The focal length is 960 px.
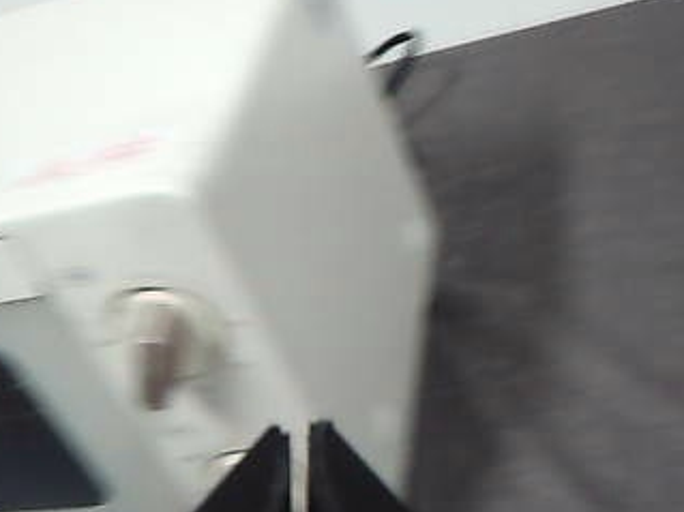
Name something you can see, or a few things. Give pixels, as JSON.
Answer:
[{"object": "dark cable", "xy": [395, 80]}]

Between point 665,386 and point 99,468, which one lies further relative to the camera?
point 665,386

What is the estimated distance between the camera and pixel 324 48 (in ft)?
1.27

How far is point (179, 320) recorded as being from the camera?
11.31 inches

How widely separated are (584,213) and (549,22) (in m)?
0.24

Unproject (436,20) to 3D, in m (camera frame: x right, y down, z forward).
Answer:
(0.072, -0.180, 0.735)

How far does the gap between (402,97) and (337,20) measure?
0.997ft

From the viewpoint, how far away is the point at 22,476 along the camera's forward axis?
37.5cm

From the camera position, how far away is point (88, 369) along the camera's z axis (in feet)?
1.05

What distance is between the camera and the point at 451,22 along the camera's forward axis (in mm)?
735

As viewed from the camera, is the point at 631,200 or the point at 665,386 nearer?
the point at 665,386

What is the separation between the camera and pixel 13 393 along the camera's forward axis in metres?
0.34

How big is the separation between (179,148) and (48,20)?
194 millimetres

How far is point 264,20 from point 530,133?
30.8 centimetres

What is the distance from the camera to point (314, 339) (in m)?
0.32

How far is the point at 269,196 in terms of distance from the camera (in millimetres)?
308

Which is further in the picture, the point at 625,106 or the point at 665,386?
the point at 625,106

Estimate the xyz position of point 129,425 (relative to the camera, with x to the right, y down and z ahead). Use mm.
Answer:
(-74, 59, 334)
